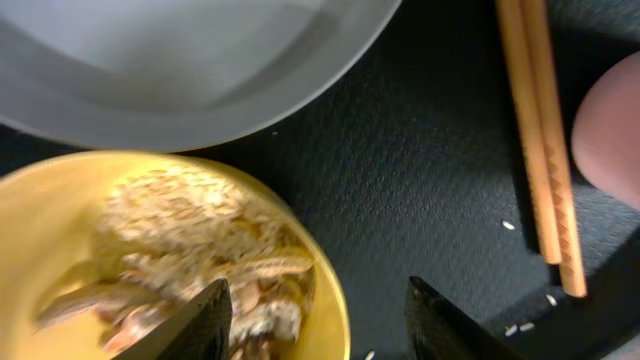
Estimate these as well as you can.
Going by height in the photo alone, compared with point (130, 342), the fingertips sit higher.
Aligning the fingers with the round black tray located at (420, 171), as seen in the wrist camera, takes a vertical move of 0.7 inches up.
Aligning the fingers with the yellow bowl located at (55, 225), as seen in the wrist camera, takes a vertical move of 0.3 inches up.
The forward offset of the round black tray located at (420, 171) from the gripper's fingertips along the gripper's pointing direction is 2.0 inches.
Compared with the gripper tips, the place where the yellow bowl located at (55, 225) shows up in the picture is higher.
